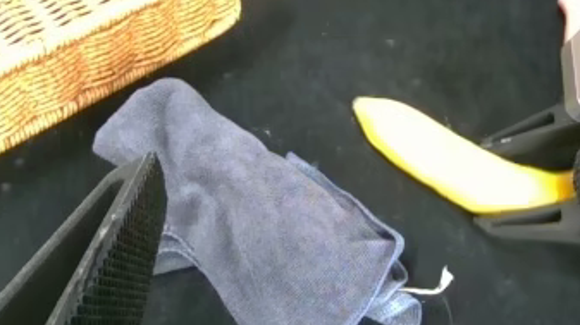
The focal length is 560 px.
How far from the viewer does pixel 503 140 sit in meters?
0.343

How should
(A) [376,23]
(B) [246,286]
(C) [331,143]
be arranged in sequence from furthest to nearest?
(A) [376,23]
(C) [331,143]
(B) [246,286]

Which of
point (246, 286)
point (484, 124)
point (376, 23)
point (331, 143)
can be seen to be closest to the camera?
point (246, 286)

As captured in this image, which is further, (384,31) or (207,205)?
(384,31)

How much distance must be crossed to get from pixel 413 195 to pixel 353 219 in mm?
70

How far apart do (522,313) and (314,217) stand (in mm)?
145

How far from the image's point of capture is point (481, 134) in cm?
37.8

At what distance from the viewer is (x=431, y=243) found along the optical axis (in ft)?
1.086

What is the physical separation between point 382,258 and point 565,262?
149 mm

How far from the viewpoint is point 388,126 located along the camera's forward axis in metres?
0.338

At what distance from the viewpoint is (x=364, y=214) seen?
29.6 cm

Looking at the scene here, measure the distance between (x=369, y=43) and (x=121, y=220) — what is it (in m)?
0.329

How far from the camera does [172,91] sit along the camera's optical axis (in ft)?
0.993

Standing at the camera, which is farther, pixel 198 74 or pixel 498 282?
pixel 198 74

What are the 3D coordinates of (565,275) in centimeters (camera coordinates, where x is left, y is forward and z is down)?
(-17.3, 33.4, 7.1)

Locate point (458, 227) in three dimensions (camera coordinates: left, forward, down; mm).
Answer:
(-106, 339, 41)

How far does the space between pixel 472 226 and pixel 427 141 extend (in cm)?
6.2

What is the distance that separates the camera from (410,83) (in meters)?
0.390

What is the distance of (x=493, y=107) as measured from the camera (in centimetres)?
39.0

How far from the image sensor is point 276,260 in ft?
0.875

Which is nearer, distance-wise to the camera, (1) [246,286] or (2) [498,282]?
(1) [246,286]

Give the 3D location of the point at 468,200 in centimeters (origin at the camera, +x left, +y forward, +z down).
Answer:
(-10.7, 32.4, 2.3)
